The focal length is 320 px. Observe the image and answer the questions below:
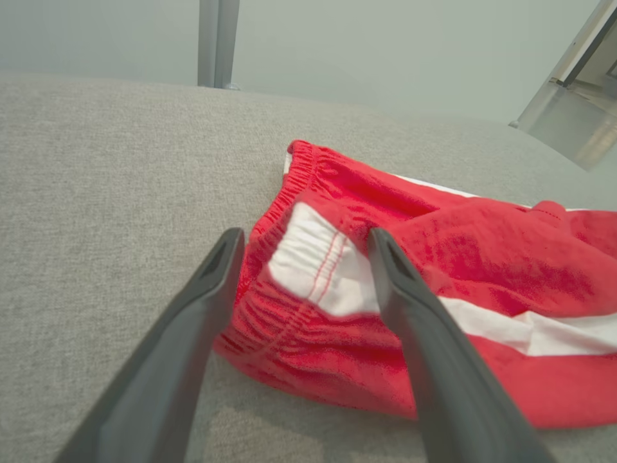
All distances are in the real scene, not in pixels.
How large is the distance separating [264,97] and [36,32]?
435mm

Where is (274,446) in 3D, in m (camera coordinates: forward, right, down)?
(0.118, -0.013, 0.081)

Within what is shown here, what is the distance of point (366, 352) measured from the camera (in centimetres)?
11.4

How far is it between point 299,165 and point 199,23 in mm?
511

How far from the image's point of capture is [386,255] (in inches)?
3.62

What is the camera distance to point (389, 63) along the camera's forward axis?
2.375 feet

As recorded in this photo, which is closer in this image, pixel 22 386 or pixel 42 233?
pixel 22 386

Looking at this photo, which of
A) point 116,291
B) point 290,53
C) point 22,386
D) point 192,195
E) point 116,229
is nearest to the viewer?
point 22,386

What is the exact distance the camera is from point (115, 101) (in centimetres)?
25.2

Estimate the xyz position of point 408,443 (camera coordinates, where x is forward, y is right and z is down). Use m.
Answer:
(0.133, 0.042, 0.088)

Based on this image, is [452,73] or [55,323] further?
[452,73]

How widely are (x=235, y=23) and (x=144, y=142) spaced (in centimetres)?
47.4

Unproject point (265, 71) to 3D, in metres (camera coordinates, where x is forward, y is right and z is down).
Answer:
(0.643, -0.090, -0.342)

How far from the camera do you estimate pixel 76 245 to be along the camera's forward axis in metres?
0.147

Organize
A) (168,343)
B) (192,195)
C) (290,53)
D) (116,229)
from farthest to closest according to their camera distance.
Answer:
(290,53) > (192,195) > (116,229) > (168,343)

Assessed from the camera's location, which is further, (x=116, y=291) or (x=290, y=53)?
(x=290, y=53)

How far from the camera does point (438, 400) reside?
0.208 ft

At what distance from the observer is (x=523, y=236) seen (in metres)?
0.163

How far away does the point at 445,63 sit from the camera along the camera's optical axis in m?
0.775

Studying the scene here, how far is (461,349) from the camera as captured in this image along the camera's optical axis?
67mm

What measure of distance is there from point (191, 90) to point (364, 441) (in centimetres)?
33.0

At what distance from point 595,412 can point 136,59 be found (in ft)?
2.322
